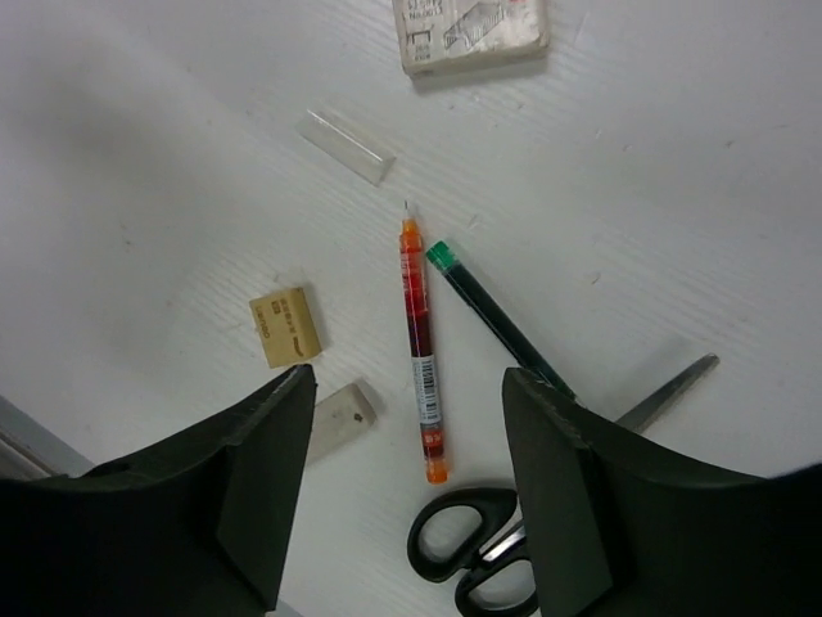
<question>Say whether the red pen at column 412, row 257 is less than 3 cm from the pincer tips.</question>
<answer>no</answer>
